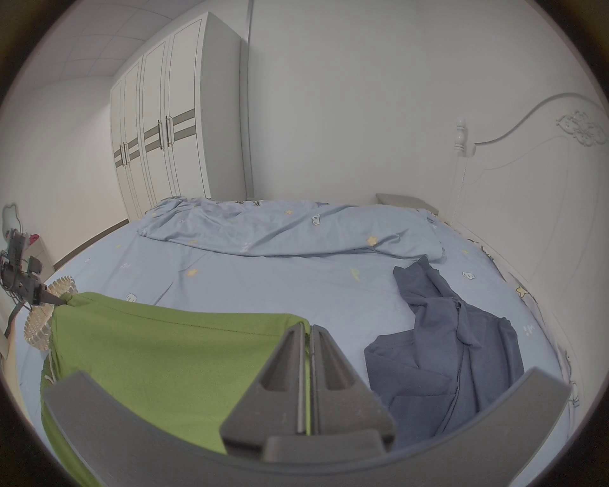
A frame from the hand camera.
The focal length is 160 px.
Estimate the camera's range to the point at (352, 177). Use millimeters. No need to be exact. Tell me briefly. -> Estimated at 1278 mm.
Estimate the camera's range to the point at (391, 359). Use millimeters. No need to be exact. Tell me briefly. -> Estimated at 204 mm.
Estimate the camera's range to the point at (340, 131). Use millimeters. No need to be exact. Tell me briefly. -> Estimated at 1126 mm.
Estimate the camera's range to the point at (413, 298). Use millimeters. No need to be exact. Tell me briefly. -> Estimated at 289 mm.
Estimate the camera's range to the point at (292, 120). Use millimeters. No need to be exact. Tell me briefly. -> Estimated at 1149 mm.
Estimate the camera's range to the point at (449, 216). Use millimeters. No need to be exact. Tell me briefly. -> Estimated at 718 mm.
Give me the direct distance from the point at (413, 298) to the point at (352, 177). Use millimeters. No need to be exact. Answer in a sentence. -> They're about 1201 mm apart.
From where this photo was taken, how far away is the point at (375, 208)? Use millimeters. No need to be exact. Tell me briefly. -> Depth: 621 mm.
